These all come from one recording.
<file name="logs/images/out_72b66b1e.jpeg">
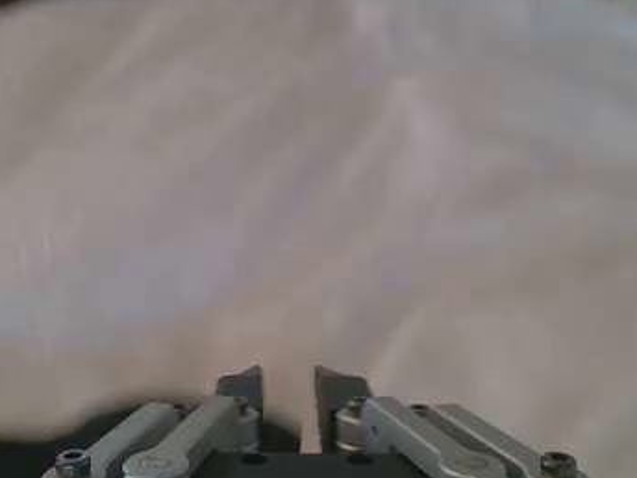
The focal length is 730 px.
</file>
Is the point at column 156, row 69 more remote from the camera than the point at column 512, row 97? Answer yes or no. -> yes
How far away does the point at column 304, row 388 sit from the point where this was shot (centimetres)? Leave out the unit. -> 27.3
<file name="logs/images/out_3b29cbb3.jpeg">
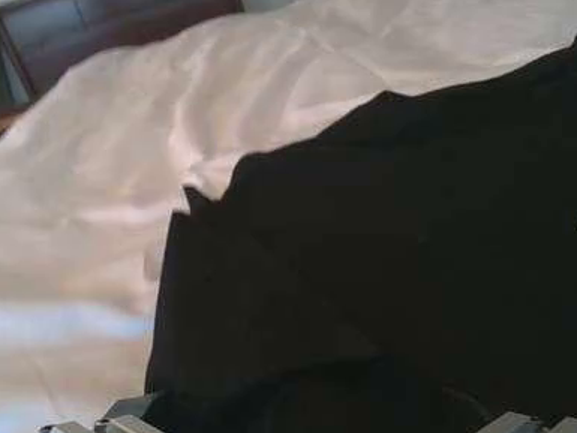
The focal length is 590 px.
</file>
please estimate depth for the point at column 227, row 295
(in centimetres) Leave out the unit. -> 25.7
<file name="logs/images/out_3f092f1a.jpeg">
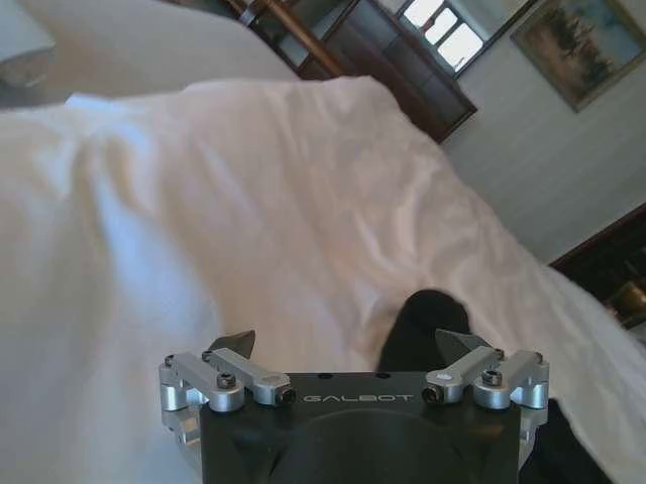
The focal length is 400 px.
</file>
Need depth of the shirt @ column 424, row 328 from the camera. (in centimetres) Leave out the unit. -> 32.0
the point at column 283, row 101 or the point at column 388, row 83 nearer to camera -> point at column 283, row 101
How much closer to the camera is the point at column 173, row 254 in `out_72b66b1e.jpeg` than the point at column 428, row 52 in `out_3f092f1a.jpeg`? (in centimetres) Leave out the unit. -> 227.7
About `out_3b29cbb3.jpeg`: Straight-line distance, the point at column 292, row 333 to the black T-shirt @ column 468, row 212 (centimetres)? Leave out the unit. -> 11.9
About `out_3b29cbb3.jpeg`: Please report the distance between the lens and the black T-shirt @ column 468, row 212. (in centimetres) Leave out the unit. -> 29.7
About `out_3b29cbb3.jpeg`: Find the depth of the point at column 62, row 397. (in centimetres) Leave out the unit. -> 24.3
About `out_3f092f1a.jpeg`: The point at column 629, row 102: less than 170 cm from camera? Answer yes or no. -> no
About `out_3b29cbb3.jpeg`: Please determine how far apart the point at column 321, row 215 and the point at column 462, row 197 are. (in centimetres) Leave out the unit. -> 7.5
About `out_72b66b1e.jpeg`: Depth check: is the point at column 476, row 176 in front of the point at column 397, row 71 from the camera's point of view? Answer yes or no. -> yes
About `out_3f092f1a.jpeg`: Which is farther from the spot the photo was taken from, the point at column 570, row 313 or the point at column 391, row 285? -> point at column 570, row 313
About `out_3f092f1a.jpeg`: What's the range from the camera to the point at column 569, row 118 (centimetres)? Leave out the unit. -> 299.4
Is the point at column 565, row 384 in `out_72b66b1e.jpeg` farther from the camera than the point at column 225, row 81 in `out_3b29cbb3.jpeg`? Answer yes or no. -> no
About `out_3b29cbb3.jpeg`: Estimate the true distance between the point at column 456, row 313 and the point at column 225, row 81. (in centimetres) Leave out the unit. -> 57.2
